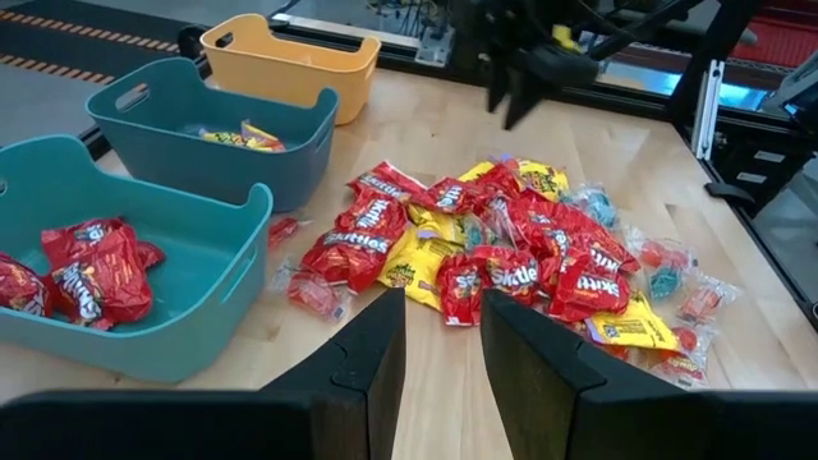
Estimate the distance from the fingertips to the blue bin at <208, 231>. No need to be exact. Approx. 293 millimeters
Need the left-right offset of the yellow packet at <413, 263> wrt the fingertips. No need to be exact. Left 10 millimeters
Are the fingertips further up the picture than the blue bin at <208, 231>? No
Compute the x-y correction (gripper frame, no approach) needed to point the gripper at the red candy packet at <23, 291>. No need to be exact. Left 251 millimeters; down 65 millimeters
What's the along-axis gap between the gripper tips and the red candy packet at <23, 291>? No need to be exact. Approx. 129 millimeters
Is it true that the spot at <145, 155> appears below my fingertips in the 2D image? No
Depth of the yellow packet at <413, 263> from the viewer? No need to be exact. Approx. 359 millimeters
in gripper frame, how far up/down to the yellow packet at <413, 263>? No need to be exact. Down 91 millimeters
